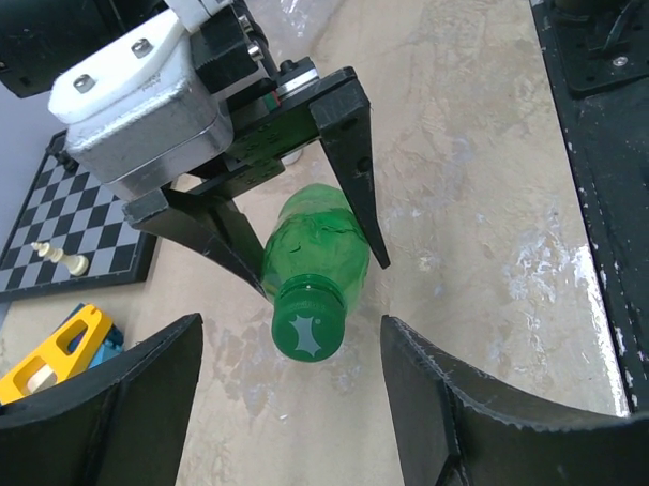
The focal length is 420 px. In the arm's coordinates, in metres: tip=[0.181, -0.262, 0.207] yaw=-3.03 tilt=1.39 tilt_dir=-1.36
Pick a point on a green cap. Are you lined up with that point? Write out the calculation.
Green cap: pixel (310, 315)
Where the gripper would land if lowered straight down: (318, 347)
Offset right in the picture ≈ 0.001 m
Offset up in the picture ≈ 0.010 m
Picture right, in the arm's axes = (cos(yaw), sin(yaw)) = (cos(-3.03), sin(-3.03)) = (-0.994, -0.111)
Picture up, in the arm's axes = (-sin(yaw), cos(yaw)) = (0.111, -0.994)
Move = offset right · picture right + offset up · picture up = 0.001 · (-0.994, -0.111) + 0.010 · (0.111, -0.994) = (0.000, -0.010) m
Goal = tip + move = (0.181, -0.262) + (0.000, -0.010) = (0.181, -0.272) m
Length of the move = √(0.000² + (-0.010)²) = 0.010 m
Lined up (within 0.02 m)? 0.010 < 0.02, so yes
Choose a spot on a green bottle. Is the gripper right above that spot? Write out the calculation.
Green bottle: pixel (317, 257)
Where the gripper would land if lowered straight down: (318, 347)
Offset right in the picture ≈ -0.006 m
Offset up in the picture ≈ 0.049 m
Picture right, in the arm's axes = (cos(yaw), sin(yaw)) = (cos(-3.03), sin(-3.03)) = (-0.994, -0.111)
Picture up, in the arm's axes = (-sin(yaw), cos(yaw)) = (0.111, -0.994)
Move = offset right · picture right + offset up · picture up = -0.006 · (-0.994, -0.111) + 0.049 · (0.111, -0.994) = (0.011, -0.048) m
Goal = tip + move = (0.181, -0.262) + (0.011, -0.048) = (0.192, -0.310) m
Length of the move = √(0.011² + (-0.048)²) = 0.049 m
Lined up (within 0.02 m)? 0.049 ≥ 0.02, so no
